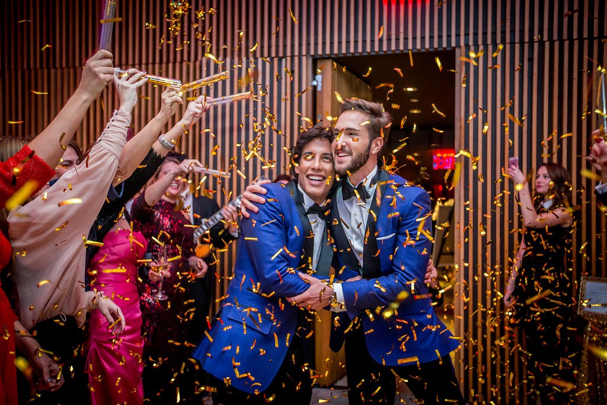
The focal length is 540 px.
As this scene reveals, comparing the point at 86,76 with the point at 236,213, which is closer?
the point at 86,76

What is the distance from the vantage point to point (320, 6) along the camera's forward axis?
4.59 meters

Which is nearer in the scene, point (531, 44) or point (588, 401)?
point (588, 401)

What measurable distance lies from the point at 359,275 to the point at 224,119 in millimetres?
2766

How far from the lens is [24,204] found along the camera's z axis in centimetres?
201

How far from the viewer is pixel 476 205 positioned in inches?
170

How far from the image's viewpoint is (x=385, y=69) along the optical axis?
553cm

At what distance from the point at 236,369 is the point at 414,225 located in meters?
1.00

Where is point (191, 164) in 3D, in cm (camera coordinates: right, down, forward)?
(-78, -26, 374)

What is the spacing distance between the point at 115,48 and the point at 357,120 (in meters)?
3.43

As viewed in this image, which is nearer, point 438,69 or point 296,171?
point 296,171

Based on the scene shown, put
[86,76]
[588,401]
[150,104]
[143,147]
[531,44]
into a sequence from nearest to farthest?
1. [86,76]
2. [143,147]
3. [588,401]
4. [531,44]
5. [150,104]

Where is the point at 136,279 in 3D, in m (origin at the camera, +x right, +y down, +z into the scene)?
(-1.01, 0.47, 3.25)

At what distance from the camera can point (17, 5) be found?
521 centimetres

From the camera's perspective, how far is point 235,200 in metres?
3.77

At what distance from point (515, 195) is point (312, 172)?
2.35 meters

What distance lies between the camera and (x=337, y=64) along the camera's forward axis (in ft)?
15.8

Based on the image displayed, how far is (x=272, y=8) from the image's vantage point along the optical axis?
468cm

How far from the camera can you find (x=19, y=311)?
6.59ft

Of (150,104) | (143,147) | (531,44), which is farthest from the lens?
(150,104)

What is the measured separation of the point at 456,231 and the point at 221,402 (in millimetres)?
2671

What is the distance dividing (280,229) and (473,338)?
8.55ft

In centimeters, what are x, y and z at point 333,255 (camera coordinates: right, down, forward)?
(14, 25, 253)
